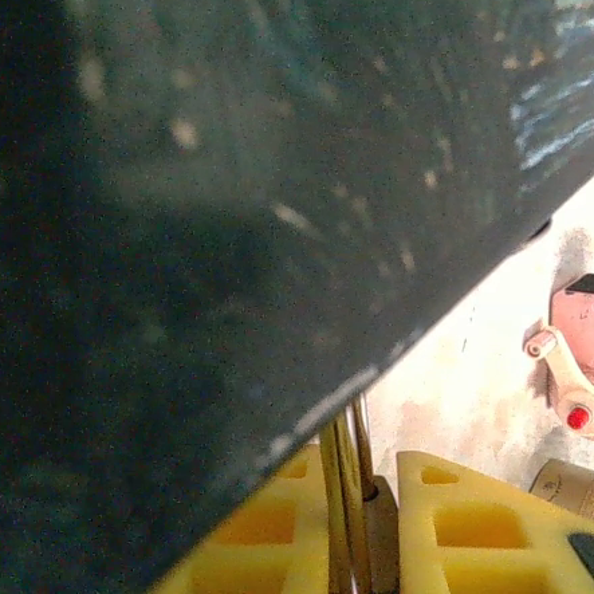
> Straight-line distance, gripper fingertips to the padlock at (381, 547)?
0.027 m
